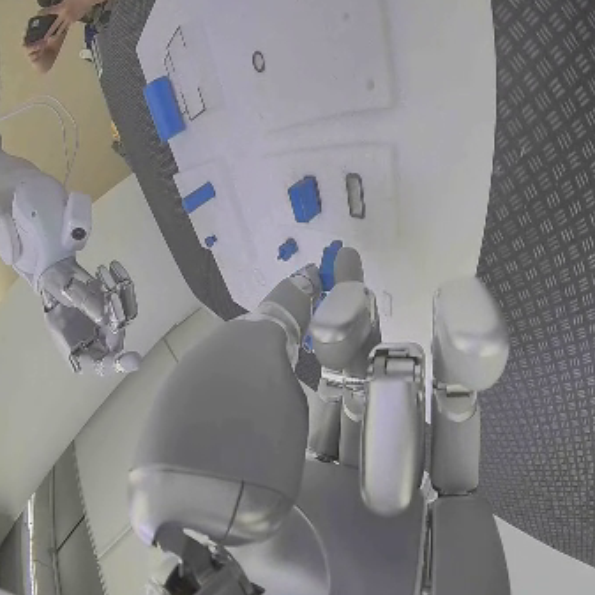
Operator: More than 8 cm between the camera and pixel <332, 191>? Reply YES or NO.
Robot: YES
